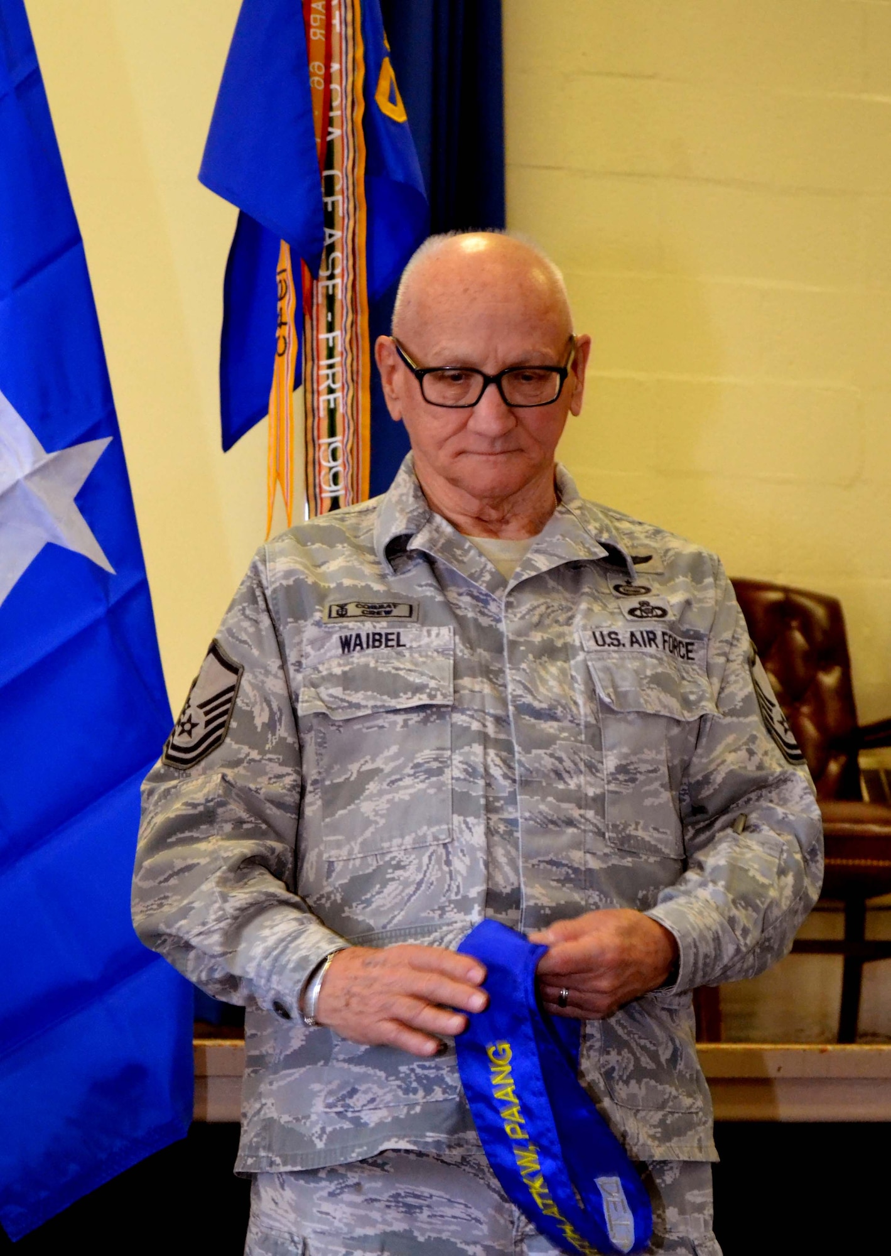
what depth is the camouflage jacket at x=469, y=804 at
Approx. 5.2 feet
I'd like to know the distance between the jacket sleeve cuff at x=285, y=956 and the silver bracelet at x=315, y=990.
Approx. 0.1 feet
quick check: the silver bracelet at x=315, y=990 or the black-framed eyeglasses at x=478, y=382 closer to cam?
The silver bracelet
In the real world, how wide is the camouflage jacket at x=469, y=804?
Approx. 1.9 feet
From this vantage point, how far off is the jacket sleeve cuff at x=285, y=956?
Approx. 4.9 feet
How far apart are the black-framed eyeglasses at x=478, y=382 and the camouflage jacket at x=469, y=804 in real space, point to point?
Approx. 1.2 feet
